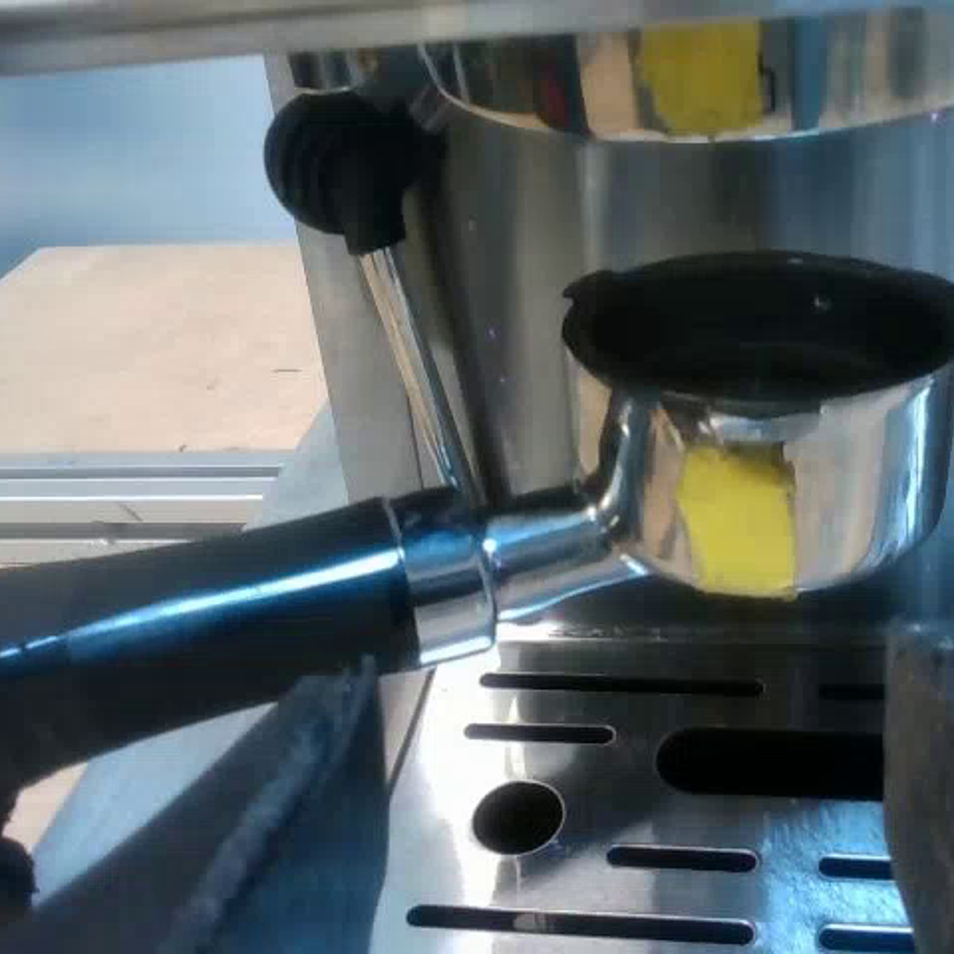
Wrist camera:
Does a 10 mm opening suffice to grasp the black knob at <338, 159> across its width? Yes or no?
No
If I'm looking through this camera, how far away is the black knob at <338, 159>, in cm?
22.9 cm
